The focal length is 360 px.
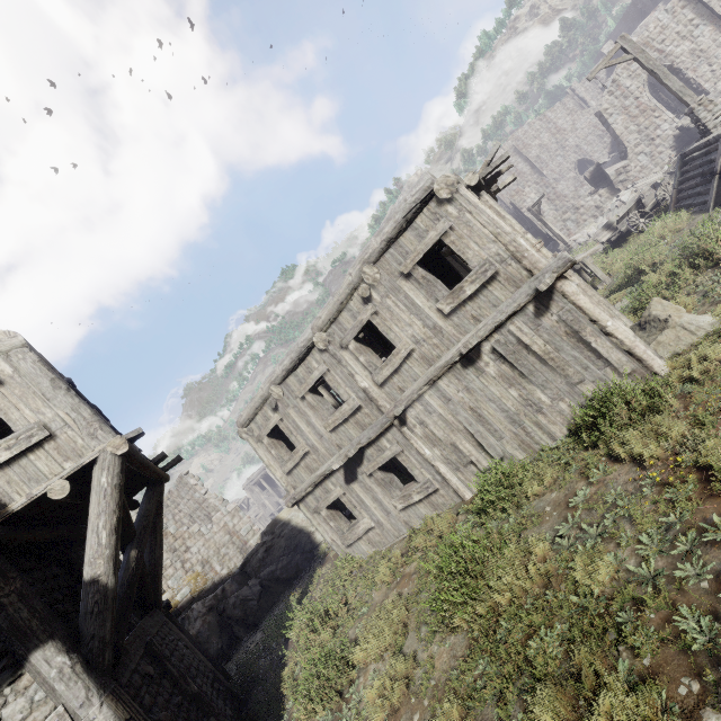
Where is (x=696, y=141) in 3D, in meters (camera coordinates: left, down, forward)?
(-12.72, -8.29, 13.63)

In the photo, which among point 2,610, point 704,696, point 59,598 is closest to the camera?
point 704,696

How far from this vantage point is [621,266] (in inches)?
539

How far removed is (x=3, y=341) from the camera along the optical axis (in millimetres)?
6395

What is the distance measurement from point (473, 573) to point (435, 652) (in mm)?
1230

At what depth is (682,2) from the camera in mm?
22469

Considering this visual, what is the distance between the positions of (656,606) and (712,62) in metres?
34.5

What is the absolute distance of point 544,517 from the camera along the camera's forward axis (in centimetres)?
583

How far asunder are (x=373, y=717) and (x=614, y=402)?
5.77 metres

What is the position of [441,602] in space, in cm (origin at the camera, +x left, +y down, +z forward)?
(-121, 363, 542)

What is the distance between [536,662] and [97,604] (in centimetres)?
604

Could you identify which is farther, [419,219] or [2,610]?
[419,219]

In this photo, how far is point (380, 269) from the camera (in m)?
7.92

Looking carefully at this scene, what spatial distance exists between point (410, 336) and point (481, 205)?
116 inches

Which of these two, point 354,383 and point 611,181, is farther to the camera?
point 611,181

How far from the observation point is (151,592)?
29.2ft

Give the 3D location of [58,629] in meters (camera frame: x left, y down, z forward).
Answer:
(4.33, 3.85, 5.16)

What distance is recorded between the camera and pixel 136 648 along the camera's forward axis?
6.65 metres

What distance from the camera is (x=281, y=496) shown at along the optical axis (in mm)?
52375

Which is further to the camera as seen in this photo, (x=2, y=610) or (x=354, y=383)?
(x=354, y=383)

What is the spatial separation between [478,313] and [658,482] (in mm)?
3958

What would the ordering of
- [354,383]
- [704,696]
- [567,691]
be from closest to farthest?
[704,696]
[567,691]
[354,383]

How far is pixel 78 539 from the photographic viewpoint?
8617 millimetres
